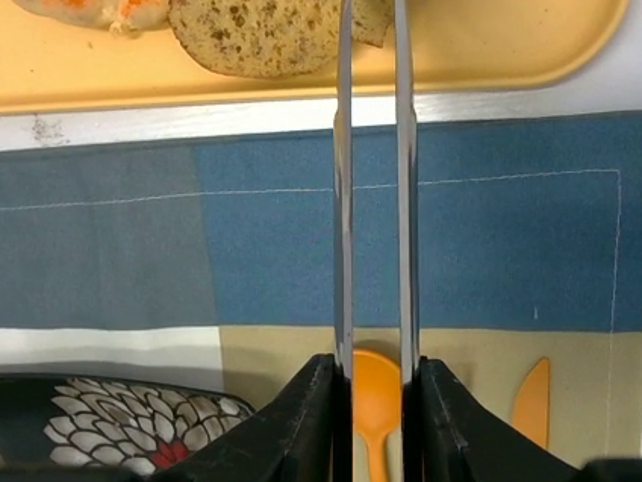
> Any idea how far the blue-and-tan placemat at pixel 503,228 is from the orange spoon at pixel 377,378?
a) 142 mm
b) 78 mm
b
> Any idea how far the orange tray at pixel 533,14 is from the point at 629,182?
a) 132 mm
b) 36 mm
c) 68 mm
c
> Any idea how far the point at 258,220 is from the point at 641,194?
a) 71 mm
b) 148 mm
b
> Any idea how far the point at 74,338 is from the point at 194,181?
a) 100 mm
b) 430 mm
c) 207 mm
a
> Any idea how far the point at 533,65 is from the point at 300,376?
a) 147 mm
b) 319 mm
a
